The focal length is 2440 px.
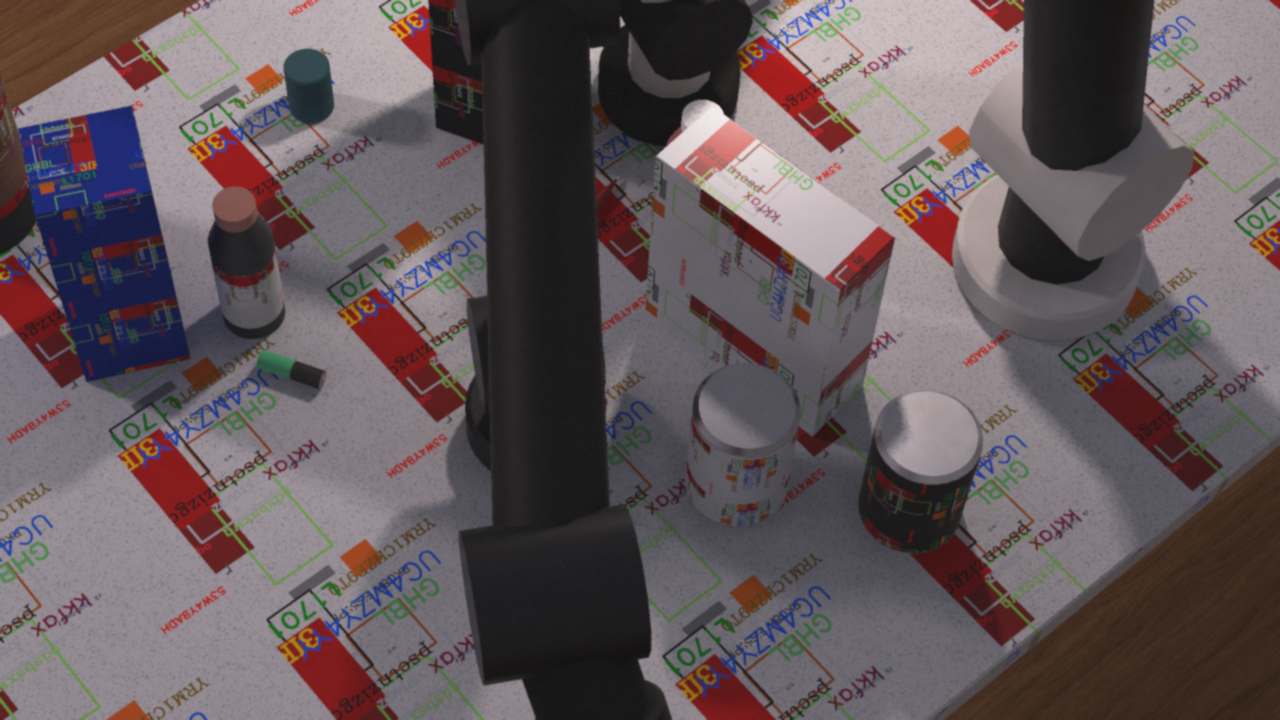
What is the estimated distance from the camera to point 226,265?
1.722 m

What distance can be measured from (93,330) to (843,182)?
583 mm

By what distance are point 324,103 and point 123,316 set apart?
0.882 feet

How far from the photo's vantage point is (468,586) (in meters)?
1.200

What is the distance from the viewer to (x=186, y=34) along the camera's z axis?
6.398 ft

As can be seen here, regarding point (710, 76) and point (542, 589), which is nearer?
point (542, 589)

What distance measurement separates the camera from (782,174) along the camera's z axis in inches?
65.28

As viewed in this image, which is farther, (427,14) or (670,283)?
(427,14)

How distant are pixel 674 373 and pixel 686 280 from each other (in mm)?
83

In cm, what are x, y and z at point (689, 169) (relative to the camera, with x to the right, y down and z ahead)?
(3.4, -13.0, 165.8)

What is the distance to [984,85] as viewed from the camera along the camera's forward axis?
1951mm

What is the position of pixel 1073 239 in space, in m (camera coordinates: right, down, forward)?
(0.303, -0.084, 1.702)

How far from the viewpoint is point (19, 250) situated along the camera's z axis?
6.025 ft

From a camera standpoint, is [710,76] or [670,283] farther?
[710,76]

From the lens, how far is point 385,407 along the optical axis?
1.776 m

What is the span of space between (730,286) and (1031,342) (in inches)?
10.19

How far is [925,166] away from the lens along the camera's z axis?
6.255 ft
